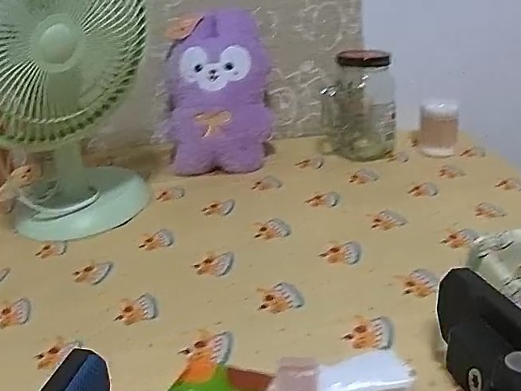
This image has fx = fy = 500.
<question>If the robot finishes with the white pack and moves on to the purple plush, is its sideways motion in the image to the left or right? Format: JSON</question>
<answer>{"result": "left"}</answer>
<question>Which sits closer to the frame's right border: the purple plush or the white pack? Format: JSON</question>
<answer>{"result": "the white pack"}</answer>
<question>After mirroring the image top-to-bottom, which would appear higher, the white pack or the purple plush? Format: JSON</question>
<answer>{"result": "the white pack"}</answer>
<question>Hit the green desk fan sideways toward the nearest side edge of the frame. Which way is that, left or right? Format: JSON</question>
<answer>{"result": "left"}</answer>
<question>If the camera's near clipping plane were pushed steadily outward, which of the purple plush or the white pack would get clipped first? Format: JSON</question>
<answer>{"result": "the white pack"}</answer>
